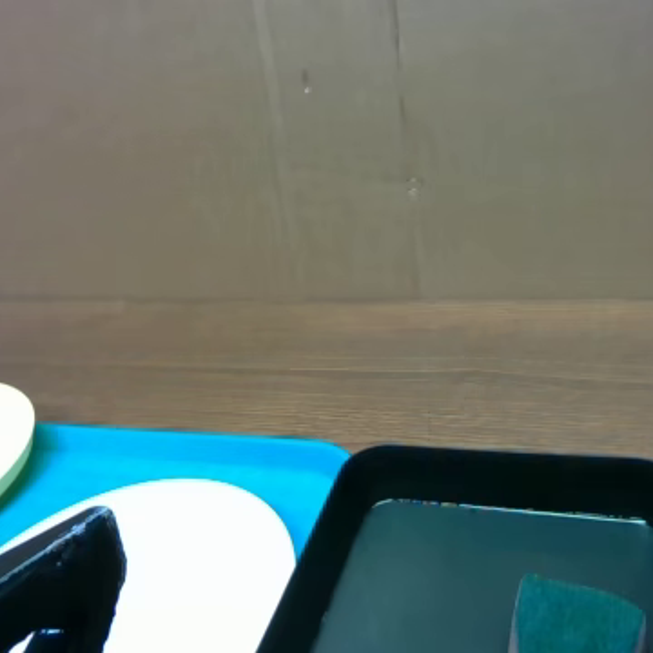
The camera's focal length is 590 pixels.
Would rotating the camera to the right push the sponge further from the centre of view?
no
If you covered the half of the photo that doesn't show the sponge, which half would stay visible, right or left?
right
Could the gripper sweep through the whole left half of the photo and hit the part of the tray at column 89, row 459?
yes
